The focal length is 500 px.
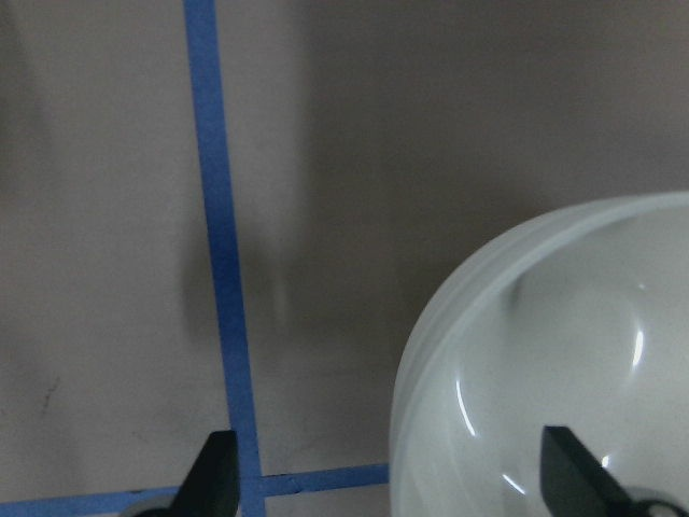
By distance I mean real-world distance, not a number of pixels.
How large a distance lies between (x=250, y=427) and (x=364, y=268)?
79mm

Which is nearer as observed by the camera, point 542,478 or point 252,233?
point 542,478

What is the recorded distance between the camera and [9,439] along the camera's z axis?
0.190 m

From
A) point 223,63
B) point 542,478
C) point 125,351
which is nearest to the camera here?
point 542,478

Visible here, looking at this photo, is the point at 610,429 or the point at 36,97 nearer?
the point at 36,97

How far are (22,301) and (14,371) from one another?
2.8 cm

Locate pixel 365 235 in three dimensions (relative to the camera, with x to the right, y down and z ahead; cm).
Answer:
(0.7, -0.9, 18.7)

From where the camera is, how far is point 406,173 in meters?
0.184

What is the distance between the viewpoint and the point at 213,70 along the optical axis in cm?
16.7

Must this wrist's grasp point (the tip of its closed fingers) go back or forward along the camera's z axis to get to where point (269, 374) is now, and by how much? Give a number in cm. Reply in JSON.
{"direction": "forward", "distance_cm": 3.7}

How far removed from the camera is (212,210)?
0.178 metres

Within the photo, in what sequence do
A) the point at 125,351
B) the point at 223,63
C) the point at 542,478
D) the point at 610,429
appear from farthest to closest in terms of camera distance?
the point at 610,429 → the point at 125,351 → the point at 223,63 → the point at 542,478

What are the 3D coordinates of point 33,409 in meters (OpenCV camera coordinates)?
(-0.119, 0.057, 0.189)

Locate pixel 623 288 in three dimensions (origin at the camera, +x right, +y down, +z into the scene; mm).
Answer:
(113, 11, 204)

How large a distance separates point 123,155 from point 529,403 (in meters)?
0.186

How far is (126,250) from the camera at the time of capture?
17.8 cm

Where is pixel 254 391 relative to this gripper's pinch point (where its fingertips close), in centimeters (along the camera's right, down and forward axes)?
(-4.9, -0.5, 3.8)

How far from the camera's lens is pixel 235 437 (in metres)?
0.142

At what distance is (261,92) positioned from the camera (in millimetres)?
171

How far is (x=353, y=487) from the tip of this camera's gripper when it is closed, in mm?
69

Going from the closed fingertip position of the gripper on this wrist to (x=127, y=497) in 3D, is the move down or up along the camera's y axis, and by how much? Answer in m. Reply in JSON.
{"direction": "down", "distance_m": 0.039}

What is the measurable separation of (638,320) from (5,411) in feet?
0.825

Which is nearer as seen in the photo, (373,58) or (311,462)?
(373,58)

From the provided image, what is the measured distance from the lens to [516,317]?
0.203 metres

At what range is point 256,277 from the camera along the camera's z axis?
7.34 inches

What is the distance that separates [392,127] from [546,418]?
0.139 m

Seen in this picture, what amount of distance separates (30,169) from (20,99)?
2.3 centimetres
